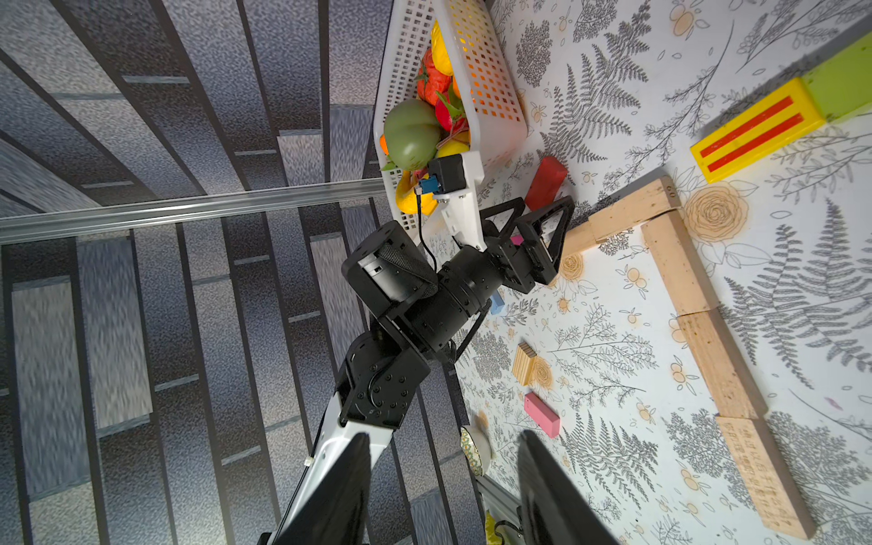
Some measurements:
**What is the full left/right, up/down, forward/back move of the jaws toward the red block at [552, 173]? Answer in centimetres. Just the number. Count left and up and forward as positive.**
[-12.1, 3.1, 28.8]

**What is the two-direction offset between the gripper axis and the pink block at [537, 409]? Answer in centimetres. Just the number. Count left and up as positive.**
[-14.1, -28.2]

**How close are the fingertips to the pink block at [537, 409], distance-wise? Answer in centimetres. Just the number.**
40.9

